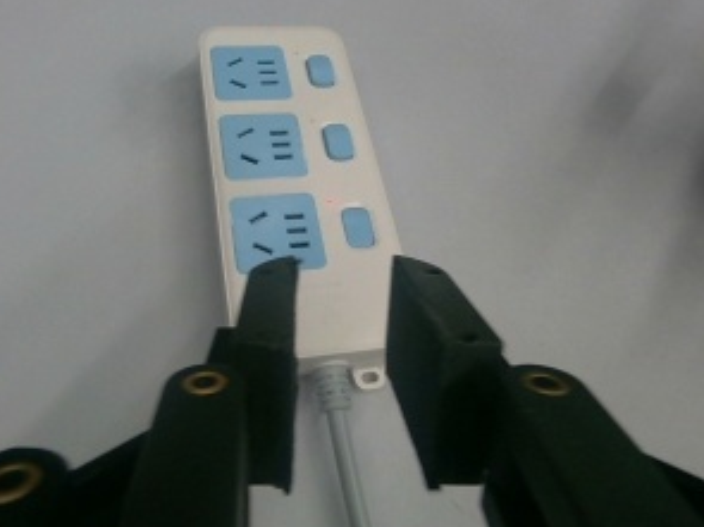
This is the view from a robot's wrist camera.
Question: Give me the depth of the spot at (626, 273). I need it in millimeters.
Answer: From the viewpoint of this photo, the spot at (626, 273) is 267 millimeters away.

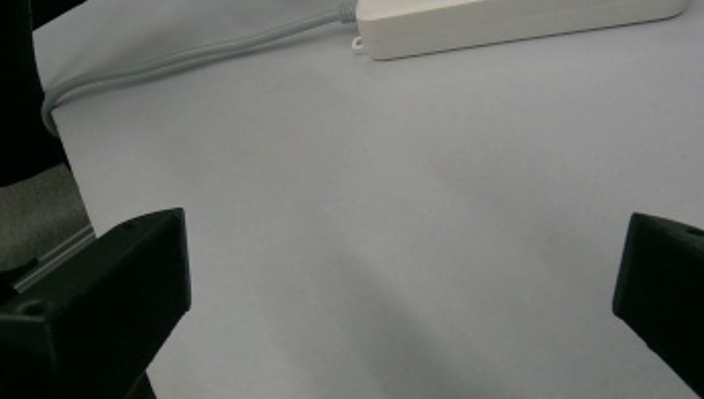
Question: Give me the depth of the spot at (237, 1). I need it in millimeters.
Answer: From the viewpoint of this photo, the spot at (237, 1) is 367 millimeters away.

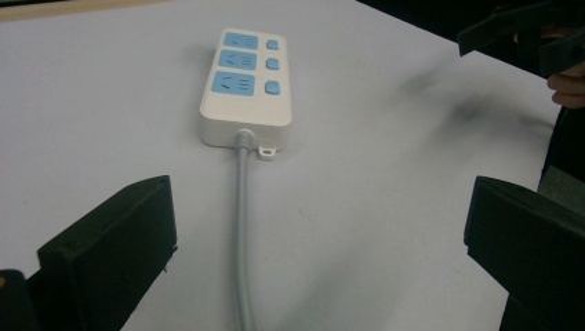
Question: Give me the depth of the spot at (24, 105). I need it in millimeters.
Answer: From the viewpoint of this photo, the spot at (24, 105) is 235 millimeters away.

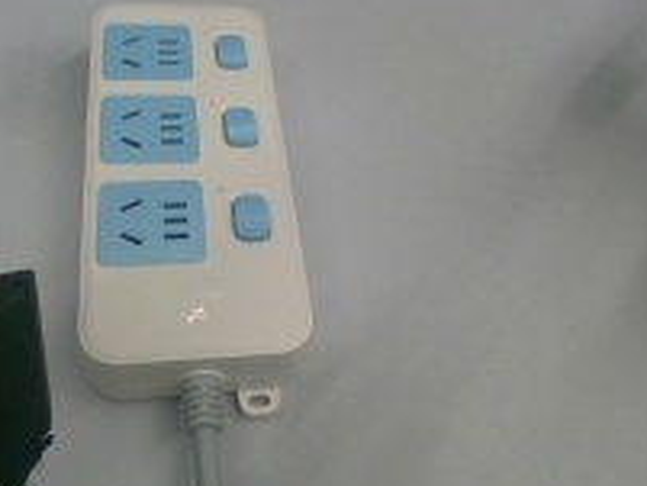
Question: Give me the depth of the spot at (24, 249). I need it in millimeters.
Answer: From the viewpoint of this photo, the spot at (24, 249) is 250 millimeters away.

